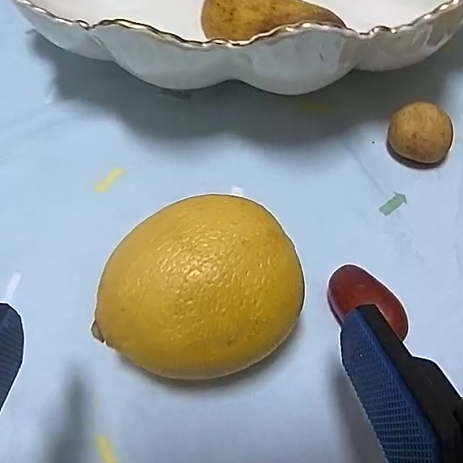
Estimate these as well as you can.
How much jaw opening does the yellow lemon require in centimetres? 6 cm.
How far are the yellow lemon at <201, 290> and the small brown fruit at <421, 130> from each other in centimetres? 12 cm.
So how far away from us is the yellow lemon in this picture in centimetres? 12 cm.
